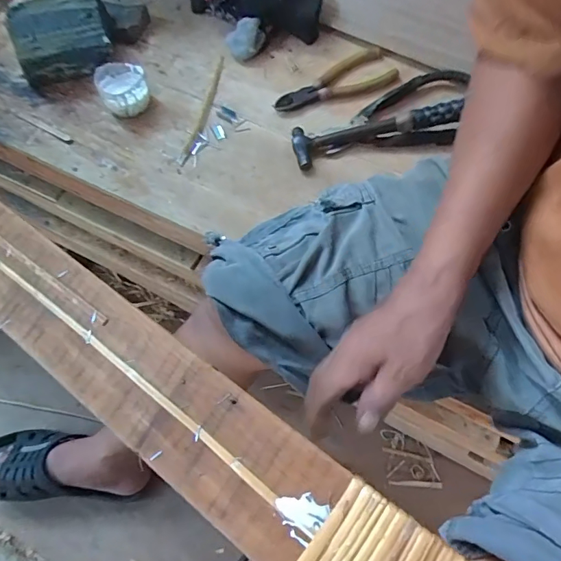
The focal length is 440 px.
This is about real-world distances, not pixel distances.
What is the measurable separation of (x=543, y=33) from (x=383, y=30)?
33.8 centimetres

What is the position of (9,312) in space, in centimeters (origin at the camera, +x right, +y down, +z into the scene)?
(-21.8, 2.6, 35.7)

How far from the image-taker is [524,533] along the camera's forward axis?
0.998 ft

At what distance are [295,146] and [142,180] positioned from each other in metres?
0.19

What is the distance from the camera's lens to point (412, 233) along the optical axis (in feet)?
1.24

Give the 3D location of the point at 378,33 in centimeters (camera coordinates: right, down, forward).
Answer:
(12.7, -31.8, 57.2)

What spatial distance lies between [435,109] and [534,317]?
0.968 feet

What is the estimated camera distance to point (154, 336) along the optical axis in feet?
1.07

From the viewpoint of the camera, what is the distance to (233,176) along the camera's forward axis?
0.53m

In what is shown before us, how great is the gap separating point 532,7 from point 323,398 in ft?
0.95

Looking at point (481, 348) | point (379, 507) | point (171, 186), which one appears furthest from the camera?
point (171, 186)

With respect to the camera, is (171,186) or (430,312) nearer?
(430,312)

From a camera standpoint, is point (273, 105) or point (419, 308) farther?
point (273, 105)

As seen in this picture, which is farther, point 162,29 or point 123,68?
point 162,29

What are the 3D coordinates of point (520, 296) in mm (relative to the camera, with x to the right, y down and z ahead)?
(185, 12, 343)

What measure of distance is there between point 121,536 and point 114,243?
0.43 metres

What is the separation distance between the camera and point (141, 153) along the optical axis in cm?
54.0

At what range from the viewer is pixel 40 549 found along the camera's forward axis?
64.6 centimetres

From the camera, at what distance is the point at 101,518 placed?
652 millimetres

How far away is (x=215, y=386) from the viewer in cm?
30.8

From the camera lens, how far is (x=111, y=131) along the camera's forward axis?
0.55m

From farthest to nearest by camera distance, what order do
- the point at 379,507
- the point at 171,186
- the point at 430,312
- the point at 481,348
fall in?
the point at 171,186
the point at 481,348
the point at 430,312
the point at 379,507

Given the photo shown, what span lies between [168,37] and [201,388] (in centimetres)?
50.9
